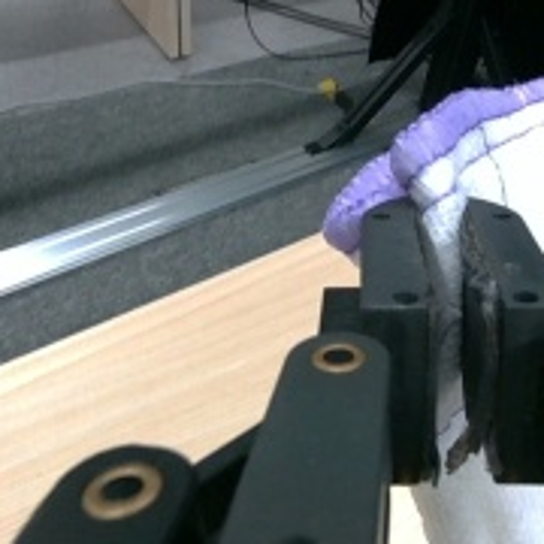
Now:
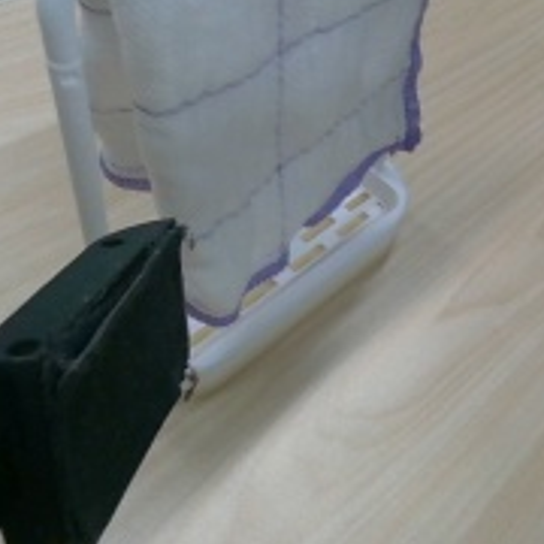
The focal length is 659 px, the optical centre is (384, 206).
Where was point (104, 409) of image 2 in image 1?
on the gripper
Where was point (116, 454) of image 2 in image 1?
on the gripper
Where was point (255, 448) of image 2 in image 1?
out of view
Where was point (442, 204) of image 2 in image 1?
out of view
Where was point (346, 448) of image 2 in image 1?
out of view
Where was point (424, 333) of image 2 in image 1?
out of view
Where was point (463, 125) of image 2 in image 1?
out of view
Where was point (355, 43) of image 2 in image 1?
out of view
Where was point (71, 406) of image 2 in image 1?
on the gripper
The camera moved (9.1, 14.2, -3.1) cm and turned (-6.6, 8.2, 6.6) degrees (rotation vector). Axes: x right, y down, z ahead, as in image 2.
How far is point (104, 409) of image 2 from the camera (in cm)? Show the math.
Match in image 1: it moves with the camera, so can't triangulate
Estimated depth ≈ 7.0 cm
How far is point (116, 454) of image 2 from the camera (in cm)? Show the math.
Match in image 1: it moves with the camera, so can't triangulate
Estimated depth ≈ 7.2 cm
